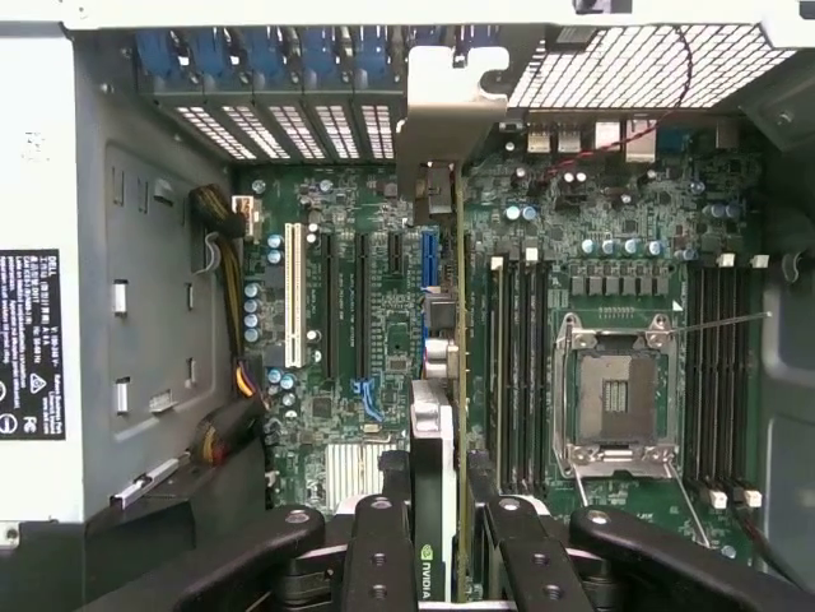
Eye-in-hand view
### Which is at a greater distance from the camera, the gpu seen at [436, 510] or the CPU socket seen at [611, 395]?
the CPU socket

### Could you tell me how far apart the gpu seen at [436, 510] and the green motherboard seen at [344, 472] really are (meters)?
0.191 m

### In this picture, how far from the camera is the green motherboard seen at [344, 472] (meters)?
0.309 m

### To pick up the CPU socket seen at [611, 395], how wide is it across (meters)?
0.076 m

